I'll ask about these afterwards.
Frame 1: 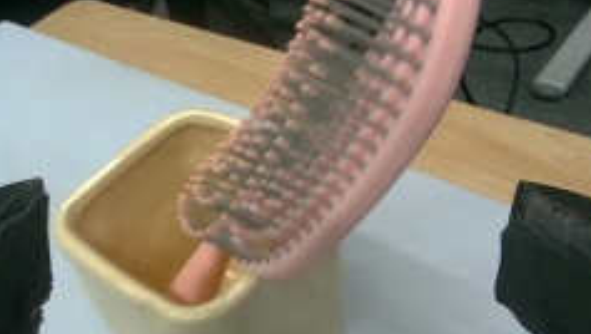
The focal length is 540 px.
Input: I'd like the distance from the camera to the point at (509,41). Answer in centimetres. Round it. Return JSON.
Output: {"value_cm": 150}
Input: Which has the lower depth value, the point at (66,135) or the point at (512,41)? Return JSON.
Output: {"value": "point at (66,135)"}
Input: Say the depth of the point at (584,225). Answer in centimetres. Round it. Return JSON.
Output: {"value_cm": 8}
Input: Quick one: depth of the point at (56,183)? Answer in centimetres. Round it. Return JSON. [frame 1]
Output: {"value_cm": 35}
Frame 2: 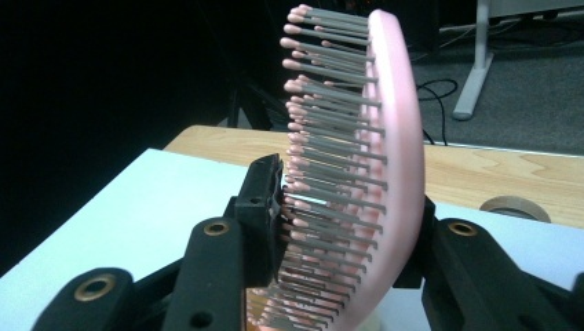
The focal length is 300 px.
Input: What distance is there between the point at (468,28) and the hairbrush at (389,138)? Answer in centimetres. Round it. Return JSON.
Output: {"value_cm": 196}
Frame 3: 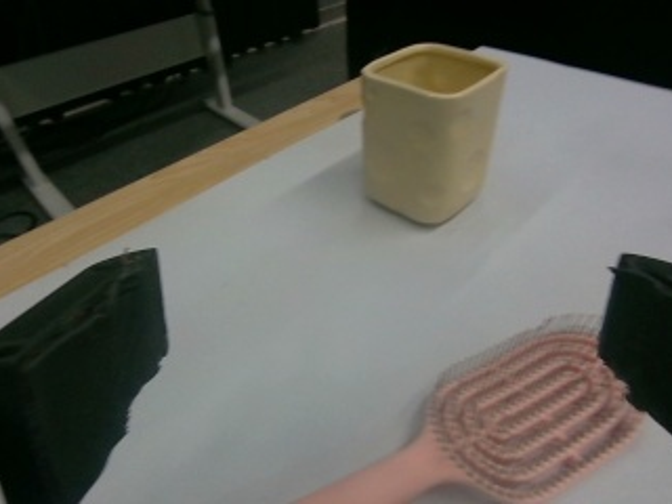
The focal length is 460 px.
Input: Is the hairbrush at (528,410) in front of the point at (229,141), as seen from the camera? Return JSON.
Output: {"value": true}
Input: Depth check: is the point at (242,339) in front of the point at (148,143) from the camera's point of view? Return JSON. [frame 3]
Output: {"value": true}
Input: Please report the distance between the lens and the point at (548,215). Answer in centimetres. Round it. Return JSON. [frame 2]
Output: {"value_cm": 24}
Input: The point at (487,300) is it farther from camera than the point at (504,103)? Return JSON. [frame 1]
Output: {"value": false}
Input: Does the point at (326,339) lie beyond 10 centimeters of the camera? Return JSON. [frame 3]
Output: {"value": true}
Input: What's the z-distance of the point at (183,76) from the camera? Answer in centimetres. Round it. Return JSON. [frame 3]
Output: {"value_cm": 219}
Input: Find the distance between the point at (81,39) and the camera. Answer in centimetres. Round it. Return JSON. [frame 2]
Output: {"value_cm": 99}
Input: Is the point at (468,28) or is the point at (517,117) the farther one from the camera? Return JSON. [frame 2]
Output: {"value": "point at (468,28)"}
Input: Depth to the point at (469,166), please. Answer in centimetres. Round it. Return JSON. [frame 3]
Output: {"value_cm": 33}
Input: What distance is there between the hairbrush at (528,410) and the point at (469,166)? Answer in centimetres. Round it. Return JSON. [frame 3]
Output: {"value_cm": 18}
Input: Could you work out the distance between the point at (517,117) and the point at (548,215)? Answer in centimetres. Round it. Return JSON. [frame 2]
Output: {"value_cm": 113}
